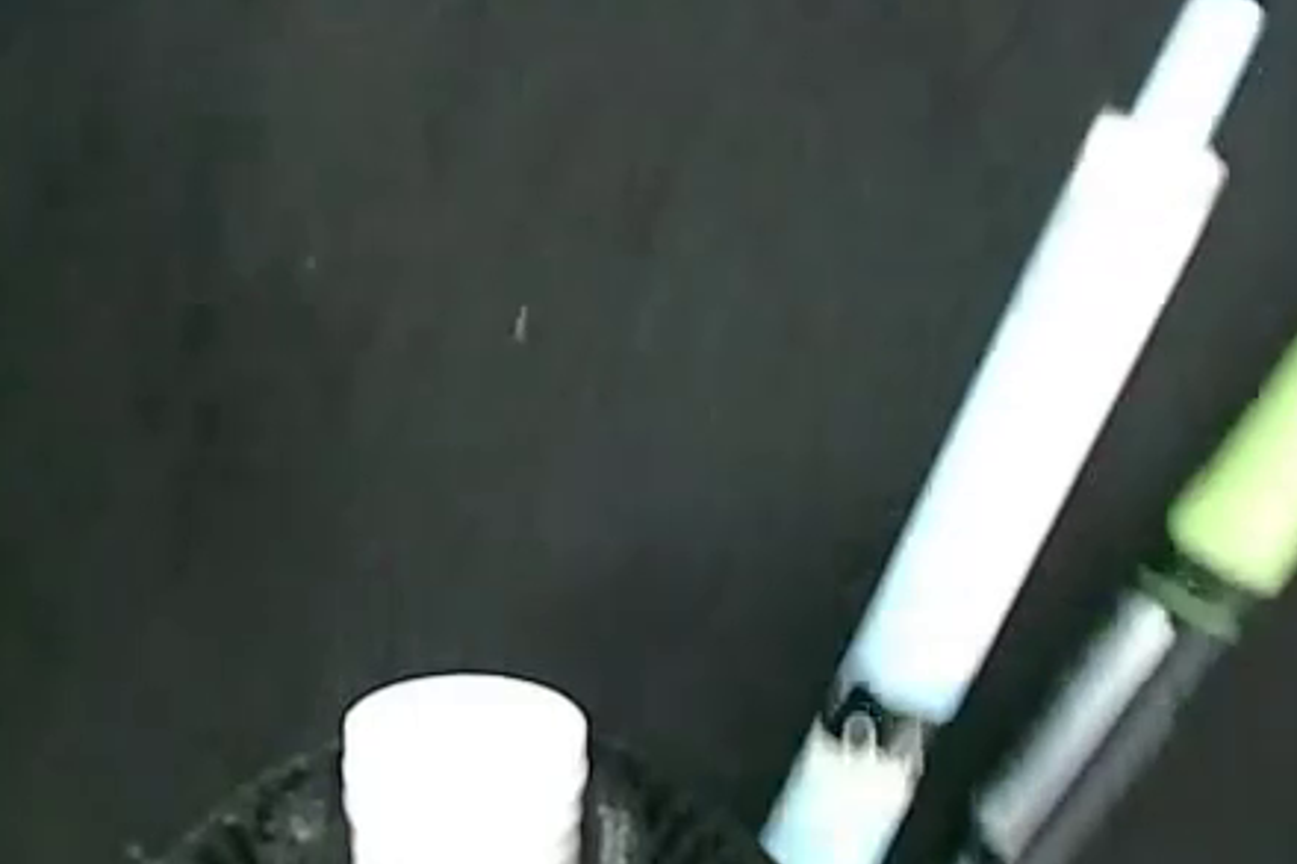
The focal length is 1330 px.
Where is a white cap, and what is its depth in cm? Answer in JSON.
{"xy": [464, 765], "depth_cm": 12.3}
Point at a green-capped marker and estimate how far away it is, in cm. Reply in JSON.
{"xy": [1248, 517], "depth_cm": 12.8}
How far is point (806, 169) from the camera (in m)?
0.121
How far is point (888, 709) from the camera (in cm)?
13.7
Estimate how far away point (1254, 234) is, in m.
0.123
